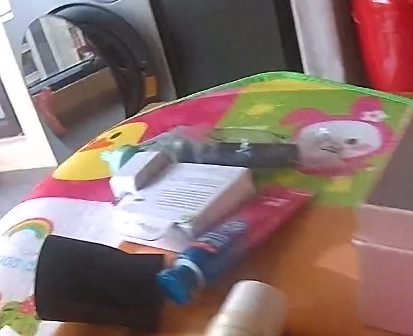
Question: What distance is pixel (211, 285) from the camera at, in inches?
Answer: 10.3 inches from the camera.

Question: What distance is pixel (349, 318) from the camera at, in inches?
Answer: 8.5 inches from the camera.

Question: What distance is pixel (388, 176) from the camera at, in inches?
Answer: 8.1 inches from the camera.

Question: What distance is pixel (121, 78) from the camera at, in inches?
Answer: 50.7 inches from the camera.

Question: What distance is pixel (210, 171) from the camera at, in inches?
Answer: 13.0 inches from the camera.

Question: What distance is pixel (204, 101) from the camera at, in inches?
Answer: 20.6 inches from the camera.

